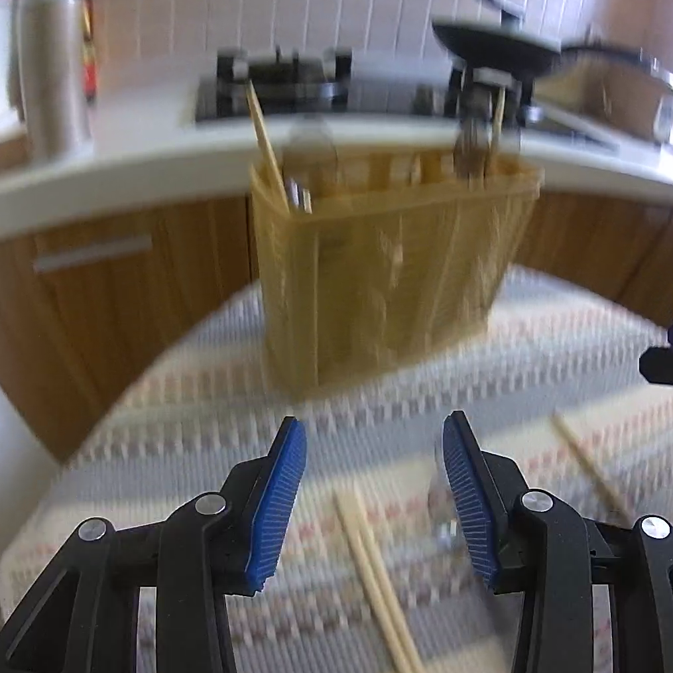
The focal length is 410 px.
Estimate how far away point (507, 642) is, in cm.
16.7
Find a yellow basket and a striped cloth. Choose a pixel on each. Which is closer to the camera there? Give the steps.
Yellow basket: pixel (393, 270), depth ≈ 22.8 cm
Striped cloth: pixel (551, 390), depth ≈ 30.9 cm
Comparison: 22.8 < 30.9
Answer: yellow basket
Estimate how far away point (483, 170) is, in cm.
28.3
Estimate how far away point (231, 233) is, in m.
0.40
